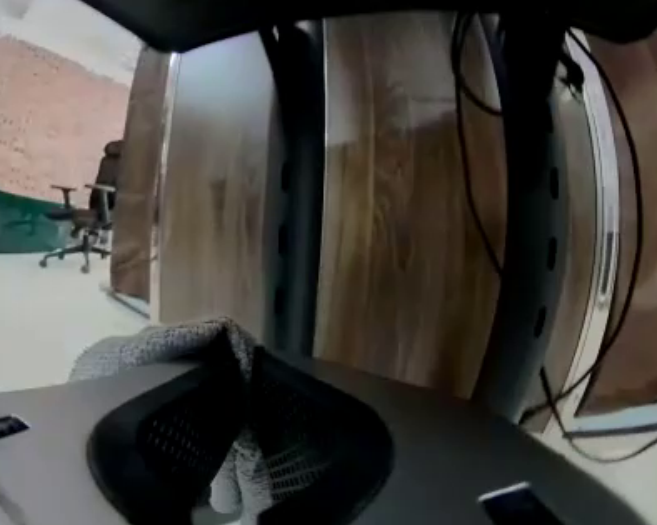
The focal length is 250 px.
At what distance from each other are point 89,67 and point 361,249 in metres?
4.567

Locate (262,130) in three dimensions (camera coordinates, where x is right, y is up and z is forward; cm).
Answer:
(-9.8, 21.3, 36.0)

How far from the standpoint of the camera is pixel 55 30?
1128mm

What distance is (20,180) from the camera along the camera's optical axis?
4.758ft

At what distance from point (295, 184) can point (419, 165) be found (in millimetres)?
190

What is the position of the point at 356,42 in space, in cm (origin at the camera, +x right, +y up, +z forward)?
(6.4, 32.3, 30.3)

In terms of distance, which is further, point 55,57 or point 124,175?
point 55,57

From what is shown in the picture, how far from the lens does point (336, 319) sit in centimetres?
36.8

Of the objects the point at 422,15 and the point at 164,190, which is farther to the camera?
the point at 164,190

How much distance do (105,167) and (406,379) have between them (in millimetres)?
2856

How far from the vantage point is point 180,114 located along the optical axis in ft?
1.354

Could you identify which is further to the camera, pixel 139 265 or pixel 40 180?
pixel 40 180

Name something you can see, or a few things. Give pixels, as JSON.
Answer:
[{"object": "grey knitted cloth", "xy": [149, 347]}]

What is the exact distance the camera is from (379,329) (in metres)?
0.351

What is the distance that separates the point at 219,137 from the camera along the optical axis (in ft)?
1.275

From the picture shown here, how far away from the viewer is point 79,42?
60.02 inches

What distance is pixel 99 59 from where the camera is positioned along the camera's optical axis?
1.908 m

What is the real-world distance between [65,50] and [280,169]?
178.58 inches
